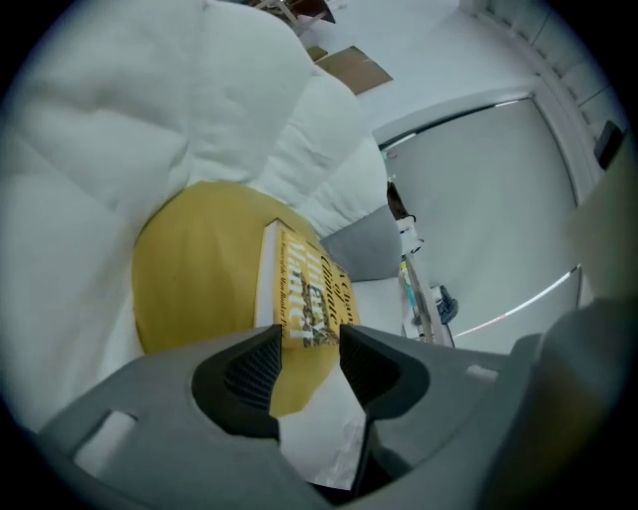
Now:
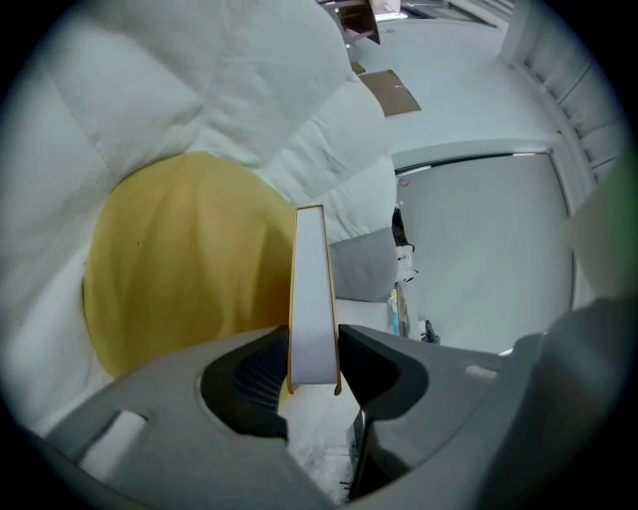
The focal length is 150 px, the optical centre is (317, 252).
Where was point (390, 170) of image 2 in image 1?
[374, 149]
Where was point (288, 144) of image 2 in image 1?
[272, 152]
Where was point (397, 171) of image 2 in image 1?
[382, 146]
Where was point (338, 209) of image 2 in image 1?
[333, 199]
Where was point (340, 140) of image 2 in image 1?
[320, 135]
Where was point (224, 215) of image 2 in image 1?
[236, 234]
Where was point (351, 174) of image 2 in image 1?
[337, 164]
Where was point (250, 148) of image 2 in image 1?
[239, 166]
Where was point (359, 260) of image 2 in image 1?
[363, 242]
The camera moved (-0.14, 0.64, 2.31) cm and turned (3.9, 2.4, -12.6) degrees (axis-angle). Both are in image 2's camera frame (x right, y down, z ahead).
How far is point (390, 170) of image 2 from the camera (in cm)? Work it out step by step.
Match in image 1: (374, 149)
Lens distortion: too large to triangulate
Depth by eye: about 41.5 cm
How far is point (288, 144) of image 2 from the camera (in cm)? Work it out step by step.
Match in image 1: (272, 152)
Lens distortion: too large to triangulate
Depth by eye: about 24.0 cm
